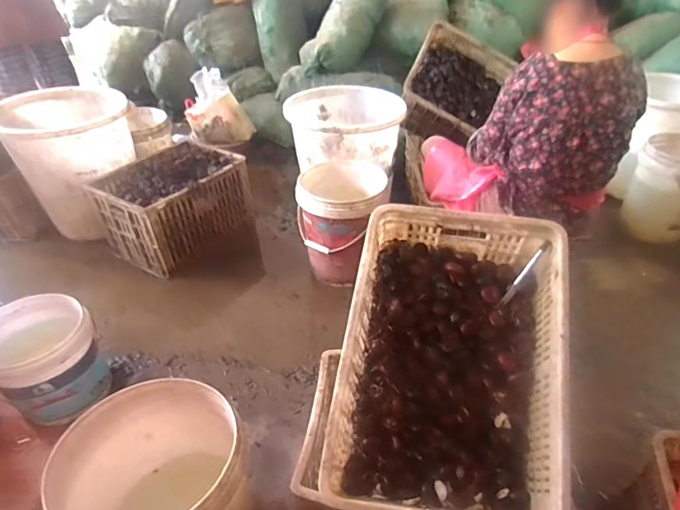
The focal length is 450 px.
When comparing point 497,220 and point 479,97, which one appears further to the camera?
point 479,97

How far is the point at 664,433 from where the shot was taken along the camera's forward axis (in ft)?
2.53

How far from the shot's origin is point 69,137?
1.68m

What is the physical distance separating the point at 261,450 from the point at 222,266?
0.96 metres

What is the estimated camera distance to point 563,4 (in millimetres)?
1345

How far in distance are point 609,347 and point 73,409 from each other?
1528 mm

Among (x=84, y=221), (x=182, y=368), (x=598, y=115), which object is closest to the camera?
(x=598, y=115)

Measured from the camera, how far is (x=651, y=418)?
3.519 ft

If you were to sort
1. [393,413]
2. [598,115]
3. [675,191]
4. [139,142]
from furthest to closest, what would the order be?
[139,142]
[675,191]
[598,115]
[393,413]

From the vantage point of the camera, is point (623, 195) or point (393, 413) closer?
point (393, 413)

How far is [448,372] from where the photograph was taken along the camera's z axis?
79.8cm

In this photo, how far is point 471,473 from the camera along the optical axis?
0.73 metres

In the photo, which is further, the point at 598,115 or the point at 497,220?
the point at 598,115

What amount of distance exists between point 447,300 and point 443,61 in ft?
5.05

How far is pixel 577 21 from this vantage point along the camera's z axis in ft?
4.26

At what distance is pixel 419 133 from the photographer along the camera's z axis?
2208 mm

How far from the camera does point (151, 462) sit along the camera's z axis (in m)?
0.98

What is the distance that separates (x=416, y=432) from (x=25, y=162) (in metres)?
1.74

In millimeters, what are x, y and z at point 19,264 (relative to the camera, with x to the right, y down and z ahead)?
(-1215, 45, 1827)

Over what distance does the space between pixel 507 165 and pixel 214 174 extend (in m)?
1.11

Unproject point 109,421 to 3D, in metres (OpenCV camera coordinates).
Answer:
(-0.436, 0.319, 0.872)

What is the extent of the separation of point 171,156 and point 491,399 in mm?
1635

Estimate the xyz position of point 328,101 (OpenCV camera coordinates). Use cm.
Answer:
(-4.1, -67.2, 205.3)
